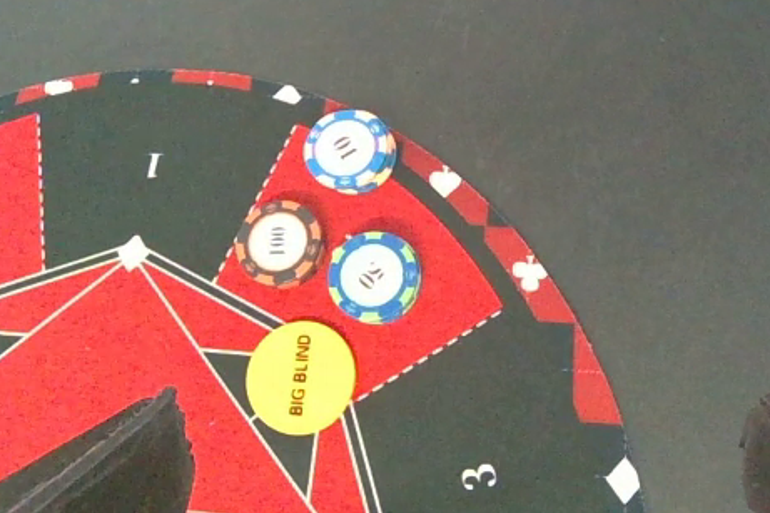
Input: How far do the arm's fingertips sit from the yellow big-blind disc?
Output: Approximately 20.6 centimetres.
